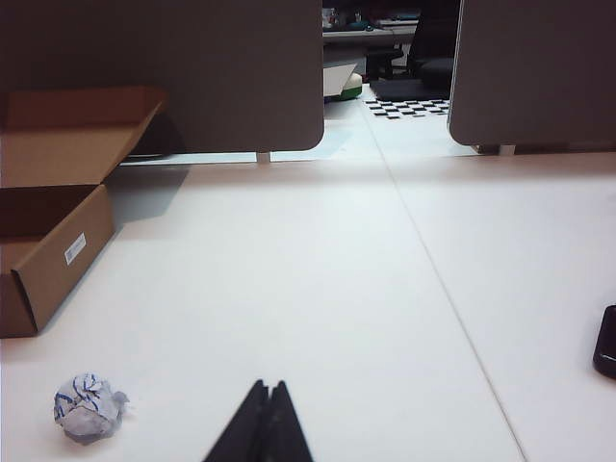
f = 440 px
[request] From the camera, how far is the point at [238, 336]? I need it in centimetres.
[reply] Approx. 35 centimeters.
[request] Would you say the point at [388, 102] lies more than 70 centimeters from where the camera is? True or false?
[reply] True.
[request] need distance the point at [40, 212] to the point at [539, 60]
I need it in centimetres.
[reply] Approx. 70 centimeters.
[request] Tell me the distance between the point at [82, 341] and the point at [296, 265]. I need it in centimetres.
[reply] Approx. 20 centimeters.
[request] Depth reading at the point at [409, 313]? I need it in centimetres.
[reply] Approx. 37 centimeters.
